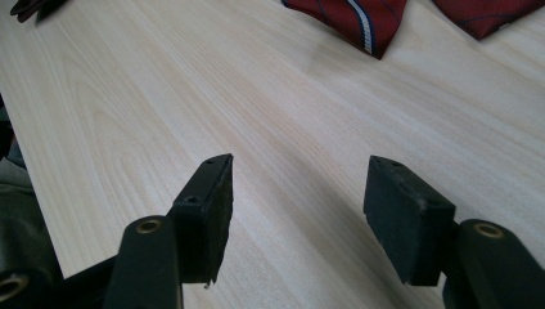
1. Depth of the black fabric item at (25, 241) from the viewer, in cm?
Looks like 24.3cm.
